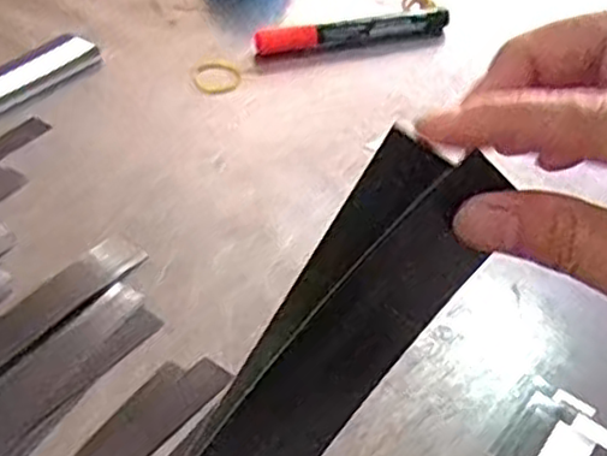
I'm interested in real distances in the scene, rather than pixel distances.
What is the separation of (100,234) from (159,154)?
67mm

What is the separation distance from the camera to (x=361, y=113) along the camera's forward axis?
1.654 feet

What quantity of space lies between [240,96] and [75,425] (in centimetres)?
24.0

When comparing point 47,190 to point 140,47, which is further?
point 140,47

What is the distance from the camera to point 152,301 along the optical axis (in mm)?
374

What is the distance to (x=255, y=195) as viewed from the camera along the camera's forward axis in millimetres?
437

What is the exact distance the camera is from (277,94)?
0.511 m

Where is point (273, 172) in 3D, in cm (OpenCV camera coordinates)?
(-1.6, -3.0, 45.5)

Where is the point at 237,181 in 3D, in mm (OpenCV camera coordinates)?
(-35, -25, 443)

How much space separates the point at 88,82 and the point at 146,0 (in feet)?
0.364

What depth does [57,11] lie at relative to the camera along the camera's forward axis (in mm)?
554

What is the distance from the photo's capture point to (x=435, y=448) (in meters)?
0.328

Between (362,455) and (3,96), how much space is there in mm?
298

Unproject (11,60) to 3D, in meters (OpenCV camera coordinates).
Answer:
(-0.176, -0.101, 0.505)

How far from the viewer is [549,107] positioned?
0.209 meters

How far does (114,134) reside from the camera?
46.3 centimetres

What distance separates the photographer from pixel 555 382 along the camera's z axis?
0.356 m

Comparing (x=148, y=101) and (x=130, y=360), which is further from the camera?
(x=148, y=101)

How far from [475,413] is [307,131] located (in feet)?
0.694

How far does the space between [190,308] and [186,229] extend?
55 millimetres

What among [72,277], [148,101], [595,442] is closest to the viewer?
[595,442]

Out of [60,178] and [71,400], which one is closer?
[71,400]

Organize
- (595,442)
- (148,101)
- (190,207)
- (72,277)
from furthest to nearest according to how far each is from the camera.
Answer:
(148,101), (190,207), (72,277), (595,442)
